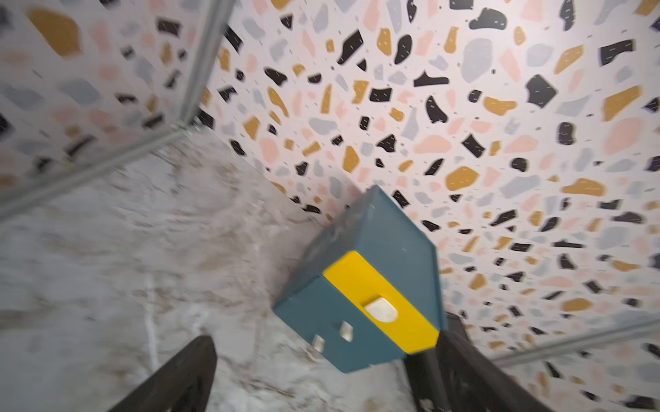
What is the true 3D distance from the drawer at pixel column 375, row 286 to the spot at pixel column 92, row 214, in inches? Round it. Don't use digits. sixteen inches
Say which is more distant from the camera: the spot at pixel column 92, row 214 or the spot at pixel column 579, row 76. the spot at pixel column 579, row 76
What's the range from the camera to the drawer at pixel column 375, row 286, in inches? Round it. Don't use digits. twelve inches
When you look at this photo, can you tell me which of the two, the spot at pixel column 513, row 389 or the spot at pixel column 323, row 57, is positioned farther away from the camera that took it? the spot at pixel column 323, row 57
Estimate depth: the spot at pixel column 556, row 178. Report lengths in inches. Round it. Don't use digits. nineteen inches
Along the viewing direction, how far away is the spot at pixel column 268, row 294, in inches? Round it. Don't use digits. seventeen inches
What's the 3D distance the spot at pixel column 323, row 57 to the spot at pixel column 268, row 294, in inches? Round it. Don't use digits. seventeen inches
